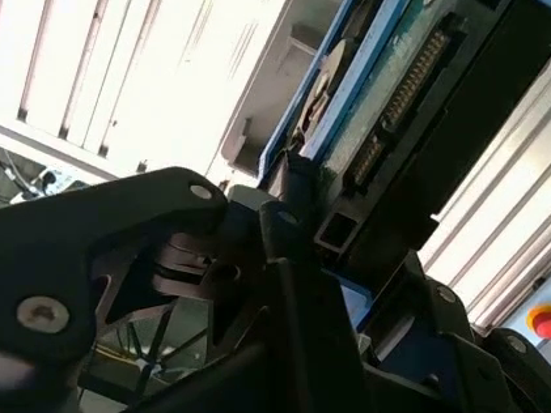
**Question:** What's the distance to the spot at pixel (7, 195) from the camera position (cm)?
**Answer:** 153.7 centimetres

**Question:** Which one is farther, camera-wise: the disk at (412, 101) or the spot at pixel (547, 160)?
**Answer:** The spot at pixel (547, 160)

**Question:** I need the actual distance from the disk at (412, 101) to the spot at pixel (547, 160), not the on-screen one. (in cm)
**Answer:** 45.2 centimetres

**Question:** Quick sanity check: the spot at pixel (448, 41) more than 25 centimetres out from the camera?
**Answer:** No

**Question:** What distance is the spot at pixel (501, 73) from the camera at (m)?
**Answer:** 0.108 metres

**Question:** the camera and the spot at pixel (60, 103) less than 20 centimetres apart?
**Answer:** No

